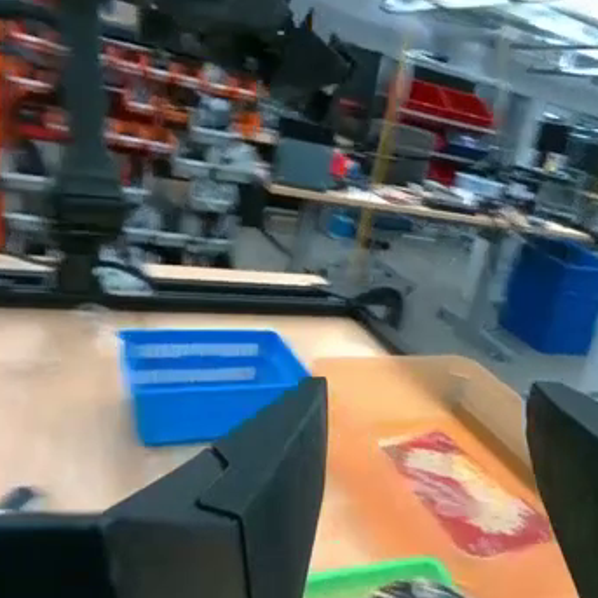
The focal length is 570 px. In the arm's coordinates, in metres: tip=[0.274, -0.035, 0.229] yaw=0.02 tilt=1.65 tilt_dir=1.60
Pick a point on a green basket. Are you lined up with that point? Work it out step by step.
Green basket: at (342, 586)
Going straight down, the gripper lands: below the image
Offset right in the image ≈ 0.007 m
Offset up in the image ≈ 0.144 m
Image right, in the arm's axes = (cos(yaw), sin(yaw)) = (cos(0.02), sin(0.02)) = (1.000, 0.020)
Image up, in the arm's axes = (-sin(yaw), cos(yaw)) = (-0.020, 1.000)
Move = offset right × image right + offset up × image up = 0.007 × (1.000, 0.020) + 0.144 × (-0.020, 1.000) = (0.004, 0.144) m
New position = tip + move = (0.274, -0.035) + (0.004, 0.144) = (0.278, 0.109) m
Distance to move = √(0.004² + 0.144²) = 0.144 m
Lined up (within 0.02 m)? 0.144 ≥ 0.02, so no
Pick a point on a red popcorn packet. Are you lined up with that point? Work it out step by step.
Red popcorn packet: at (494, 525)
Going straight down, the gripper lands: below the image
Offset right in the image ≈ 0.117 m
Offset up in the image ≈ 0.247 m
Image right, in the arm's axes = (cos(yaw), sin(yaw)) = (cos(0.02), sin(0.02)) = (1.000, 0.020)
Image up, in the arm's axes = (-sin(yaw), cos(yaw)) = (-0.020, 1.000)
Move = offset right × image right + offset up × image up = 0.117 × (1.000, 0.020) + 0.247 × (-0.020, 1.000) = (0.112, 0.249) m
New position = tip + move = (0.274, -0.035) + (0.112, 0.249) = (0.386, 0.214) m
Distance to move = √(0.112² + 0.249²) = 0.273 m
Lined up (within 0.02 m)? 0.273 ≥ 0.02, so no
